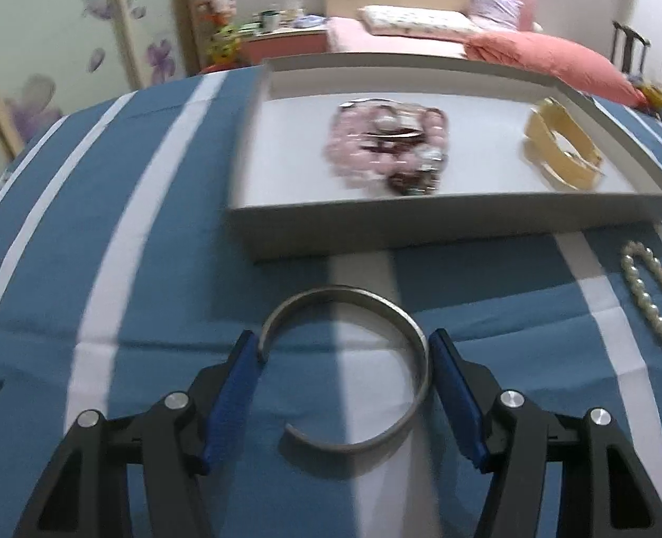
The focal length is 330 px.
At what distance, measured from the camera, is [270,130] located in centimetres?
22.1

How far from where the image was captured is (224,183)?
18.8 centimetres

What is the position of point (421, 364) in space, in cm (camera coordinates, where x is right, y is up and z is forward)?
(3.5, -3.7, 11.9)

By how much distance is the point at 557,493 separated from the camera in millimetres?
81

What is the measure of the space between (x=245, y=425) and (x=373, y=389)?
5.0 cm

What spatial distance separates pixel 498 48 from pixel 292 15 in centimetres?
122.1

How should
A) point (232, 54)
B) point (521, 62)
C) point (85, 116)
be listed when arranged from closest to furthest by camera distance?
point (85, 116) < point (521, 62) < point (232, 54)

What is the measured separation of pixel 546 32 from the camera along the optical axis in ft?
5.164

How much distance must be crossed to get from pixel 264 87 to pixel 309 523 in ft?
0.933

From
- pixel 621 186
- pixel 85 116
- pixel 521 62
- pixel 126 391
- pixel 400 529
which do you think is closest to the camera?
pixel 400 529

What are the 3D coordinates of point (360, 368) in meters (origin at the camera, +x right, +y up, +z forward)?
(0.011, -0.038, 0.121)

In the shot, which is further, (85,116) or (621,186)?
(85,116)

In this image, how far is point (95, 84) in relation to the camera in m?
0.817

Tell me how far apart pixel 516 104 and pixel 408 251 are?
0.793 feet

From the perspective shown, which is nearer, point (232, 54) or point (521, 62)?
point (521, 62)

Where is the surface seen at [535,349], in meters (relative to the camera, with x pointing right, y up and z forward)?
(0.089, -0.036, 0.120)

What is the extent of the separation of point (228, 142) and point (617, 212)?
27.4 centimetres

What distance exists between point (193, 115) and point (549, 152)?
0.296m

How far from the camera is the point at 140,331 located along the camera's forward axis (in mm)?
130

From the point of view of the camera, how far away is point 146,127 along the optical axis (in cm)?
24.9

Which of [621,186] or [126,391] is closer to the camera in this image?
[126,391]

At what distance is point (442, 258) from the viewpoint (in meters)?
0.150

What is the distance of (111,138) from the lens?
0.806 ft
